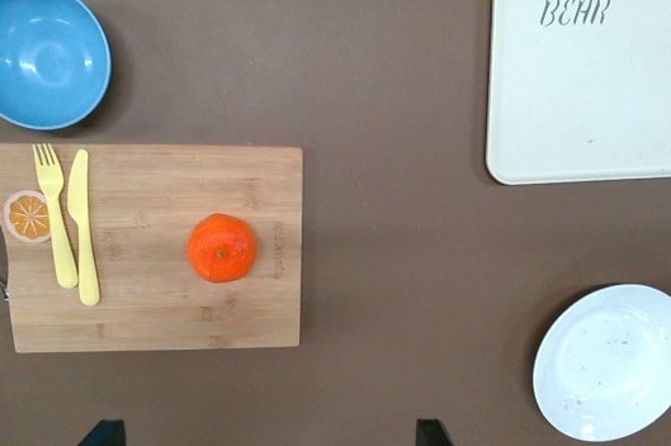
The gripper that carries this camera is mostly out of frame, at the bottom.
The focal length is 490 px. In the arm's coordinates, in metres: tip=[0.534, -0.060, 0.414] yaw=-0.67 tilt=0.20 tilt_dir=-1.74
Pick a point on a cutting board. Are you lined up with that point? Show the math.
Cutting board: pixel (160, 303)
Spot straight below the gripper: (259, 208)
Error right in the image ≈ -0.119 m
Error up in the image ≈ -0.107 m
Image right, in the arm's axes = (cos(yaw), sin(yaw)) = (cos(-0.67), sin(-0.67)) = (0.784, -0.621)
Image up, in the arm's axes = (-sin(yaw), cos(yaw)) = (0.621, 0.784)
Move = error right · image right + error up · image up = -0.119 · (0.784, -0.621) + (-0.107) · (0.621, 0.784) = (-0.160, -0.010) m
New position = tip + move = (0.534, -0.060) + (-0.160, -0.010) = (0.374, -0.070) m
Length of the move = √((-0.160)² + (-0.010)²) = 0.160 m
Lined up (within 0.02 m)? 0.160 ≥ 0.02, so no
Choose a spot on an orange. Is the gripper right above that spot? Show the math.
Orange: pixel (223, 247)
Spot straight below the gripper: (259, 208)
Error right in the image ≈ -0.038 m
Error up in the image ≈ -0.029 m
Image right, in the arm's axes = (cos(yaw), sin(yaw)) = (cos(-0.67), sin(-0.67)) = (0.784, -0.621)
Image up, in the arm's axes = (-sin(yaw), cos(yaw)) = (0.621, 0.784)
Move = error right · image right + error up · image up = -0.038 · (0.784, -0.621) + (-0.029) · (0.621, 0.784) = (-0.048, 0.001) m
New position = tip + move = (0.534, -0.060) + (-0.048, 0.001) = (0.486, -0.059) m
Length of the move = √((-0.048)² + 0.001²) = 0.048 m
Lined up (within 0.02 m)? 0.048 ≥ 0.02, so no
